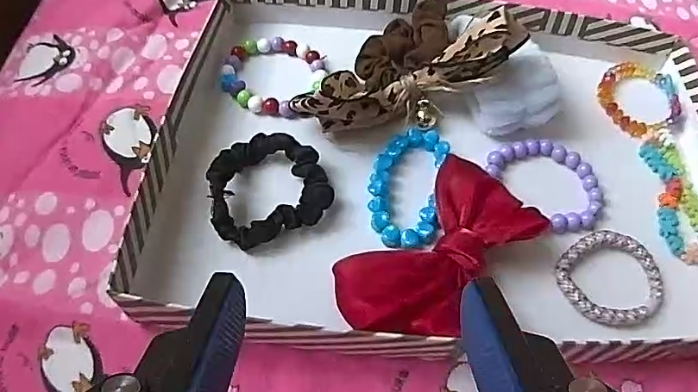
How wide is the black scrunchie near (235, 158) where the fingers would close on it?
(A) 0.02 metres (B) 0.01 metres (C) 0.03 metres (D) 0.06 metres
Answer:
(D)
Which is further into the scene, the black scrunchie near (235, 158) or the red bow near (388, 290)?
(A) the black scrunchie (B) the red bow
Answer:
(A)
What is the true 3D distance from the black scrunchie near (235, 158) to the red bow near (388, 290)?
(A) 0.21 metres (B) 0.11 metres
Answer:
(B)
